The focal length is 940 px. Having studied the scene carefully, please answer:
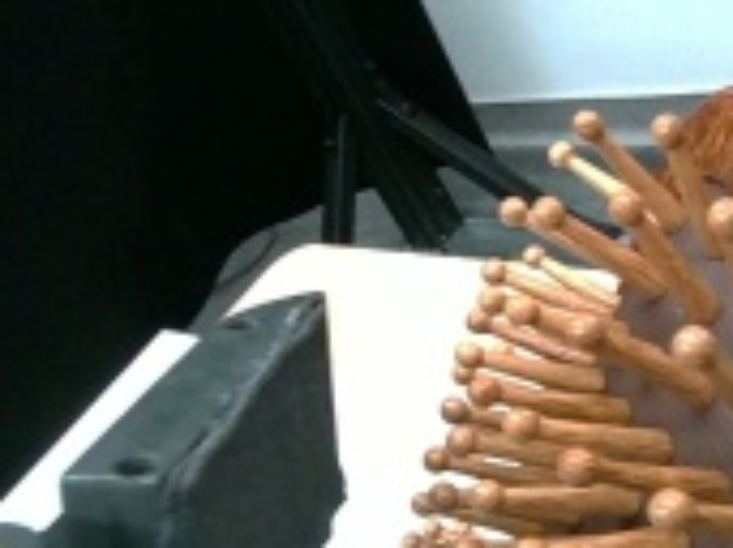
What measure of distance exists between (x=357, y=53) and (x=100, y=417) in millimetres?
1048

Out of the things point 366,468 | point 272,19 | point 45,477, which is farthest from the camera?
point 272,19

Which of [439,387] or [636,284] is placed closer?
[636,284]

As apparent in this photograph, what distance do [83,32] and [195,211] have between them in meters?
0.32

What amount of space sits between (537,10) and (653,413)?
5.080 ft

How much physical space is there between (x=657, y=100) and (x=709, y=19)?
201mm

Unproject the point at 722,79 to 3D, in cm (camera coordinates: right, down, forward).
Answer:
(56.3, -31.3, 140.7)

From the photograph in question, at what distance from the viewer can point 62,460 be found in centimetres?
51.9

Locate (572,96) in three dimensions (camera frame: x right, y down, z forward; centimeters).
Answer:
(36.7, -31.8, 162.8)

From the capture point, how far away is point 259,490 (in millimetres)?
92

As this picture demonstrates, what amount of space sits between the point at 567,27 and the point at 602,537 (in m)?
1.54

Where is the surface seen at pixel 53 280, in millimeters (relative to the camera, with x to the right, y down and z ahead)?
(-431, 10, 1459)

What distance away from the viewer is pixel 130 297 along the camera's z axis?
5.071ft

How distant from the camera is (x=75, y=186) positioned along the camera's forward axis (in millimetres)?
1450

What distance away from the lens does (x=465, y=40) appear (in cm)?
168.7

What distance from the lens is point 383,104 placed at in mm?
1515

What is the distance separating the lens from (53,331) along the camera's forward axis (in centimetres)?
147.0

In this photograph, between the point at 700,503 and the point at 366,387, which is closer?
the point at 700,503

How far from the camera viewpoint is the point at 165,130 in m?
1.51

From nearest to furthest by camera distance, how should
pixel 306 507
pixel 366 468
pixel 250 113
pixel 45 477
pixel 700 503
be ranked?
1. pixel 700 503
2. pixel 306 507
3. pixel 366 468
4. pixel 45 477
5. pixel 250 113

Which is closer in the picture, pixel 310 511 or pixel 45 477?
pixel 310 511

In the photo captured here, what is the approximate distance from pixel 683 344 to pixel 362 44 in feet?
4.79

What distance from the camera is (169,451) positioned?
0.274 feet
